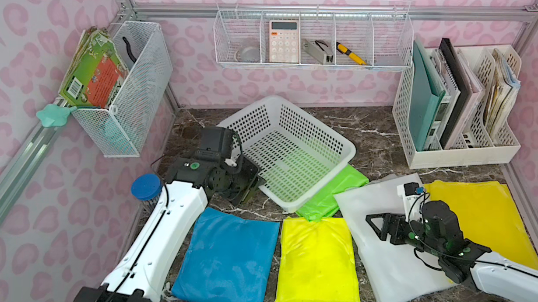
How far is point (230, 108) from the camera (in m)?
1.238
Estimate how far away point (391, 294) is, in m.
0.792
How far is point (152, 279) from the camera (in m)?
0.423
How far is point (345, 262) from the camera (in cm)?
83.7
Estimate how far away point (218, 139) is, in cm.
62.0
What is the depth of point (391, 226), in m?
0.765
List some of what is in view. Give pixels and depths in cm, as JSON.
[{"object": "white pink calculator", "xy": [284, 38], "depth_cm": 96.6}, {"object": "round metal tin", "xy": [244, 53], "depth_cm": 95.4}, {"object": "yellow utility knife", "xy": [340, 47], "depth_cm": 100.6}, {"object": "green red booklet", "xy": [97, 68], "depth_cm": 74.4}, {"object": "teal folder", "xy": [427, 95], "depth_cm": 83.4}]
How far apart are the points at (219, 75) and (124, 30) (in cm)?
33.7
